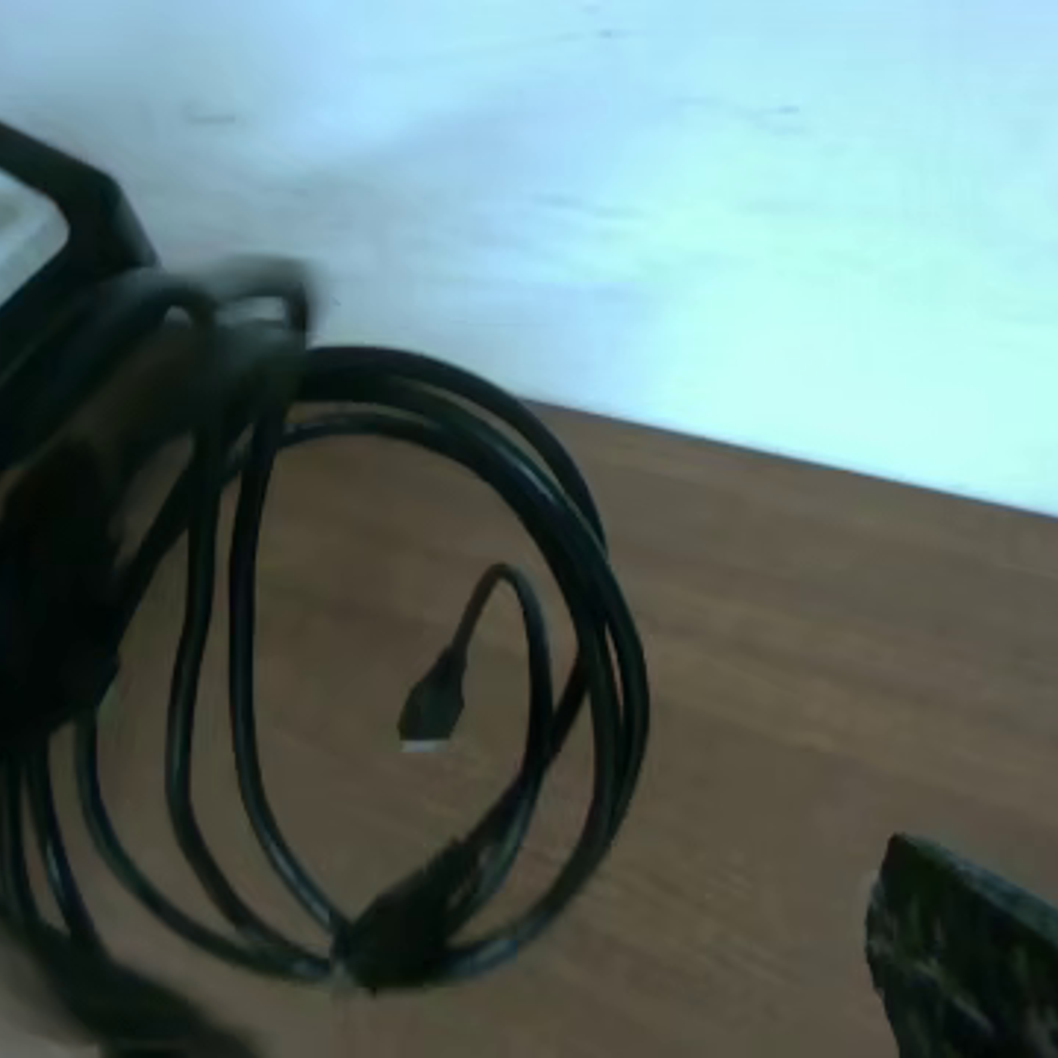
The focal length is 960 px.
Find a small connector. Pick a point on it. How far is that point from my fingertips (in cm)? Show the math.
Where the fingertips would meet: pixel (412, 876), depth ≈ 9.5 cm
Small connector: pixel (433, 706), depth ≈ 47.1 cm
Ahead = object depth - fingertip depth = 47.1 - 9.5 = 37.6 cm
Right of the fingertips ≈ 0.9 cm
Down from the fingertips ≈ 5.4 cm
Distance = sqrt(ahead^2 + right^2 + down^2) = sqrt(37.6^2 + 0.9^2 + 5.4^2) = 38.0 cm
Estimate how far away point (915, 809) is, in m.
0.398
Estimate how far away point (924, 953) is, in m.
0.085
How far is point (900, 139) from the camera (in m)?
0.332
